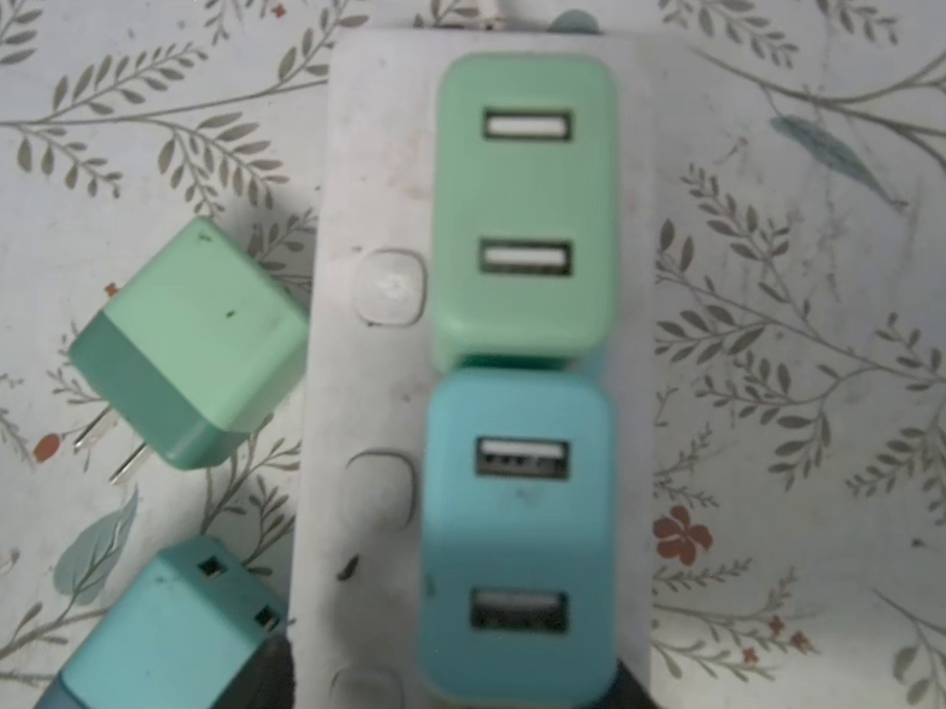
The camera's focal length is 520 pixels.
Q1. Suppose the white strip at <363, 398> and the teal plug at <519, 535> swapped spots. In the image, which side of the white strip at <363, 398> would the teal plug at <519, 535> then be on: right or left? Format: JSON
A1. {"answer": "left"}

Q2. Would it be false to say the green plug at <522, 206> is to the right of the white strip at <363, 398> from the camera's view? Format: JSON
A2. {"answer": "no"}

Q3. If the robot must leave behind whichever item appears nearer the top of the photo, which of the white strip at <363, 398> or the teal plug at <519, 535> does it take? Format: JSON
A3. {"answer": "the teal plug"}

